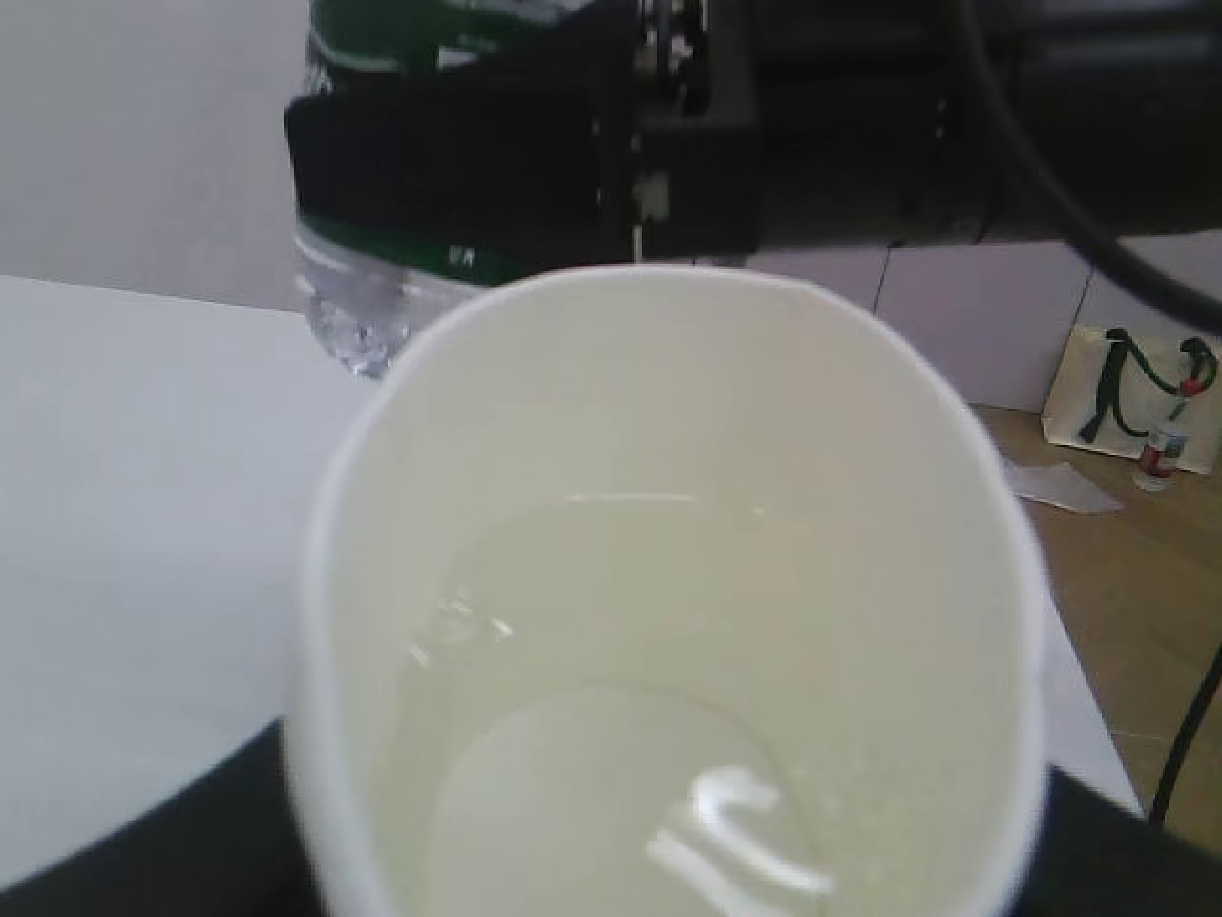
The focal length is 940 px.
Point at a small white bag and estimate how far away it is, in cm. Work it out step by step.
Pixel: (1137, 392)
Edge pixels: (1125, 458), (1150, 336)
Size in pixels = √((1150 - 1125)² + (458 - 336)²) = 125 px
Actual size ≈ 27.0 cm
Distance = focal length × actual size / size in pixels = 940 × 27.0 / 125 = 203.0 cm
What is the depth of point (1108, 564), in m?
1.723
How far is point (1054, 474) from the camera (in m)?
1.996
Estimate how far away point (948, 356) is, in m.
2.099
